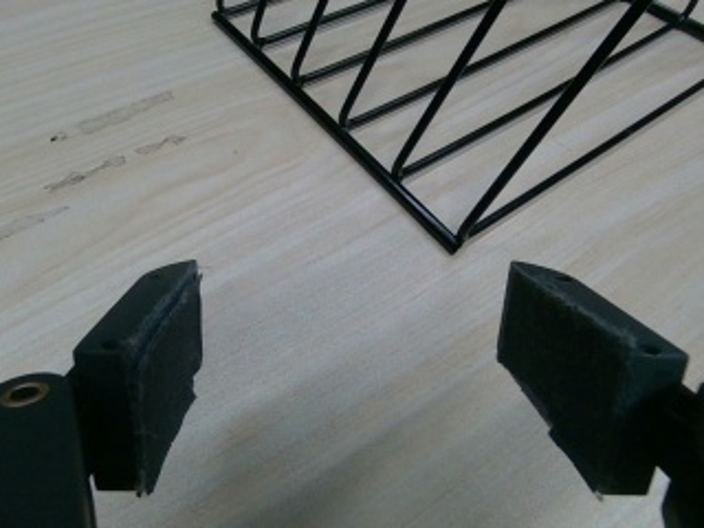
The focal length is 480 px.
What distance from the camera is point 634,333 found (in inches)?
2.91

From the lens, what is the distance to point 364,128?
0.636 ft

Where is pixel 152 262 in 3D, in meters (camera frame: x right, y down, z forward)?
(-0.066, 0.000, 0.152)

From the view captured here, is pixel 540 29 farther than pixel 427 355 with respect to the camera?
Yes

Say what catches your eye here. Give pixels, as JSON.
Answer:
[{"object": "wire rack", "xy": [458, 122]}]

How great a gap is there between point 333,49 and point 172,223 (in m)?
0.115

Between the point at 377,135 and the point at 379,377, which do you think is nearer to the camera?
the point at 379,377

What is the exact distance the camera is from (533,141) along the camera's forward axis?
5.67 inches

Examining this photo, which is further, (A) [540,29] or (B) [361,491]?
(A) [540,29]

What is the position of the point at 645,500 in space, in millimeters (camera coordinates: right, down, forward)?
(64, 52, 110)

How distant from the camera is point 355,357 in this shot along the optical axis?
14.3cm

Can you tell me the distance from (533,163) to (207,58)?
0.479 ft

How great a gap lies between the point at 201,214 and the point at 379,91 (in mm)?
96

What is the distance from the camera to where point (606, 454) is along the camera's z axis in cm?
7.6

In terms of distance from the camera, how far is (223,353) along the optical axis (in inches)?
5.47

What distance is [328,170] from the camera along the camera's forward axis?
7.09 inches

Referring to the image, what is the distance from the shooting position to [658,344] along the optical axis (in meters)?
0.072

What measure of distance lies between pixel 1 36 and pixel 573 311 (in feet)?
0.856
